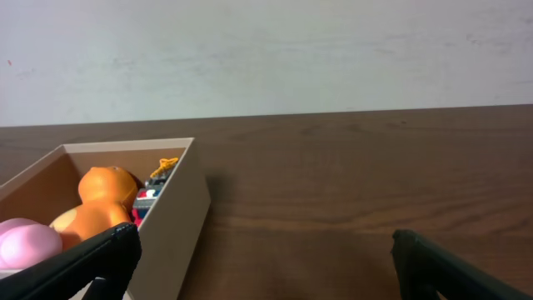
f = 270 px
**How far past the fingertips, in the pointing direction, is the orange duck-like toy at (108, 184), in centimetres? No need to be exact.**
20cm

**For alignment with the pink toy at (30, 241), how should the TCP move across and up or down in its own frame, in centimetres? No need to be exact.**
left by 19cm, then down by 9cm

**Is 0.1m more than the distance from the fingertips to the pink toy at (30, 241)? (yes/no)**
no

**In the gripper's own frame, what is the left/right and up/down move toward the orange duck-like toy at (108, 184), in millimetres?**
left by 187mm, then down by 101mm

